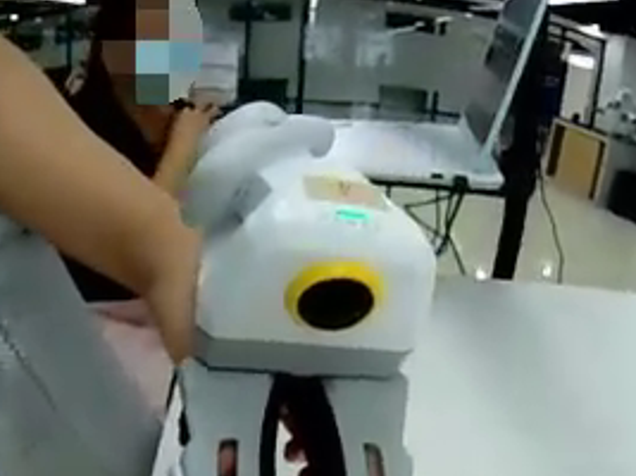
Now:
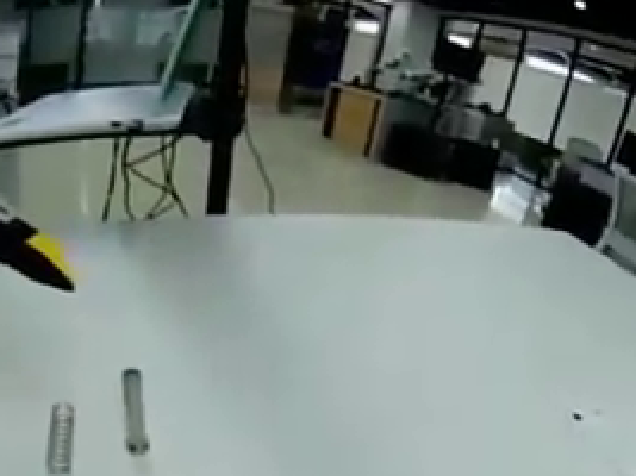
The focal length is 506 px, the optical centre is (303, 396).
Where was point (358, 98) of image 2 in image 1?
[583, 138]
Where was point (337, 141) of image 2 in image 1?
[560, 181]
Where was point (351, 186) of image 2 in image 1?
[581, 234]
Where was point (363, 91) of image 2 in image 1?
[587, 131]
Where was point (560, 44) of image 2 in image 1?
out of view
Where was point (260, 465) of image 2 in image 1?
out of view
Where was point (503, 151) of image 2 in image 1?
out of view
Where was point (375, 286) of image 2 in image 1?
out of view
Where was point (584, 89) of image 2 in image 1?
out of view
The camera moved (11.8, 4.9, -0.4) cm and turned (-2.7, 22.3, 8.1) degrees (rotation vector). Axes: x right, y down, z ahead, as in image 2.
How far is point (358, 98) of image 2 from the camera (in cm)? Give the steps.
Same point in image 1: (583, 138)
Lens distortion: too large to triangulate
Estimated depth: about 450.7 cm
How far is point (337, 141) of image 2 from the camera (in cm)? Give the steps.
Same point in image 1: (560, 181)
Lens distortion: too large to triangulate
Estimated depth: about 491.6 cm
